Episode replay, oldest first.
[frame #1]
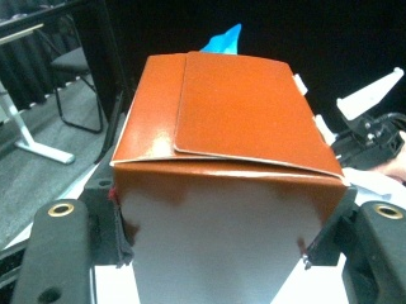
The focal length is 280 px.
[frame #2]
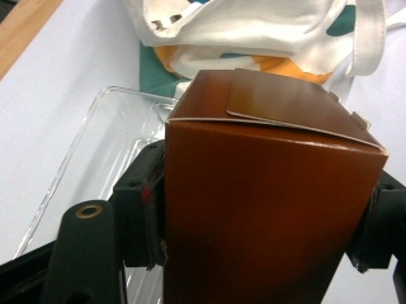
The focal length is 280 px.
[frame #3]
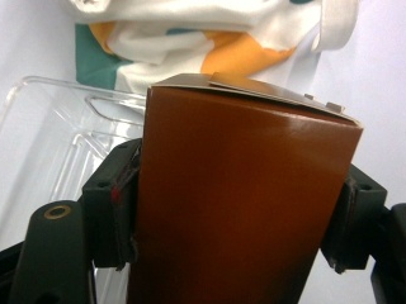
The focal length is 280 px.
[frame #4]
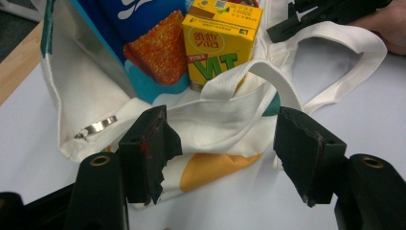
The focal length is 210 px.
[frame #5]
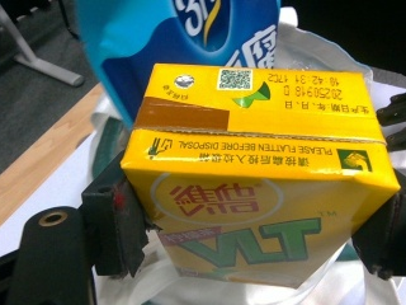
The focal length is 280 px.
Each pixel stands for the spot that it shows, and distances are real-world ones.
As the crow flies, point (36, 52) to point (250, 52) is 1.84 metres.
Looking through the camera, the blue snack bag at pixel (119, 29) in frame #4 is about 0.16 metres away.
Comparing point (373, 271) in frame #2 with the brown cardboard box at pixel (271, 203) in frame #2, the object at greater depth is point (373, 271) in frame #2.
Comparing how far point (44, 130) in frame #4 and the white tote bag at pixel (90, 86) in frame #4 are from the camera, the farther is point (44, 130) in frame #4.
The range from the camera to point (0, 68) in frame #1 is 1.83 metres.
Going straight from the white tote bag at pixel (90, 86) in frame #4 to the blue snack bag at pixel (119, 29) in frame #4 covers 0.06 metres.
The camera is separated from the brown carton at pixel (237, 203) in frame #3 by 0.07 metres.
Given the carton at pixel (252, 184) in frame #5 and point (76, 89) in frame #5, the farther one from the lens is point (76, 89) in frame #5.
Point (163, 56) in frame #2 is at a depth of 0.26 metres.
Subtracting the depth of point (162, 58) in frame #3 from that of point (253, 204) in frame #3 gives -0.15 metres.
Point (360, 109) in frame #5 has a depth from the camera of 0.08 metres.
